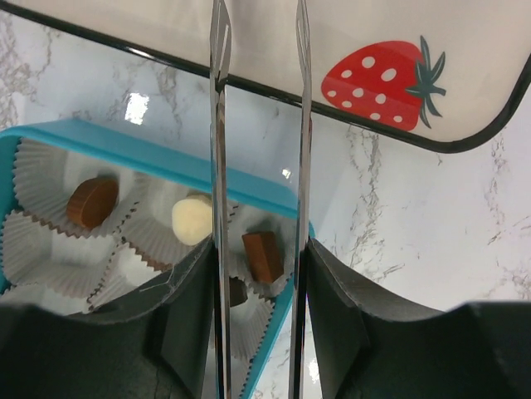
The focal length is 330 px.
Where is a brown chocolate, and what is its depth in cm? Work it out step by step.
Pixel: (266, 266)
Edges: (257, 232), (270, 282)
Span in pixels = sqrt((270 - 257)**2 + (282 - 232)**2) = 52 px
Real span ~ 3.6 cm
Depth = focal length * real span / span in pixels = 330 * 3.6 / 52 = 22.8 cm
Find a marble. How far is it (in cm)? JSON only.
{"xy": [432, 224], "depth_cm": 25.5}
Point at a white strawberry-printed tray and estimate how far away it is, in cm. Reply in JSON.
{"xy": [432, 75], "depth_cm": 21.6}
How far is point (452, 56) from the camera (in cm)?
21.3
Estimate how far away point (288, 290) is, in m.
0.221
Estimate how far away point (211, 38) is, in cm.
20.0
